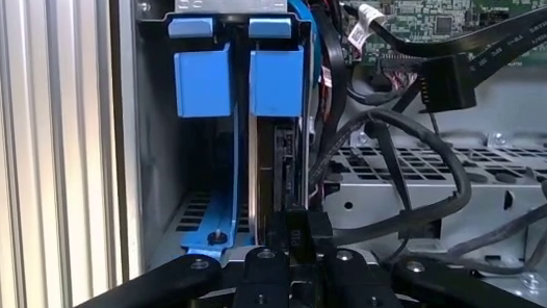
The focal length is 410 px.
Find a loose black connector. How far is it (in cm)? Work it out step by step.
Pixel: (446, 81)
Endpoints: (443, 57), (450, 109)
Span in the image = √((450 − 443)² + (109 − 57)²) = 52 px
Actual span ≈ 1.3 cm
Distance from the camera = focal length × actual span ÷ span in the image = 410 × 1.3 ÷ 52 = 10.2 cm
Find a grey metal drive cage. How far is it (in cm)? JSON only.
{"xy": [230, 4], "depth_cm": 16.0}
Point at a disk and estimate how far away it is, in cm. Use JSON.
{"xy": [277, 159], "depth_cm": 17.3}
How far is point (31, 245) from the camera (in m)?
0.337
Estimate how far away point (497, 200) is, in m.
0.227
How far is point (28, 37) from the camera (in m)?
0.317
